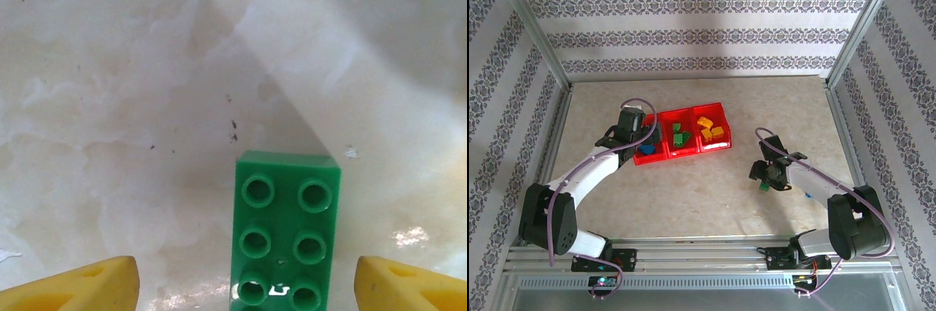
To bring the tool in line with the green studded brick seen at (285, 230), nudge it right.
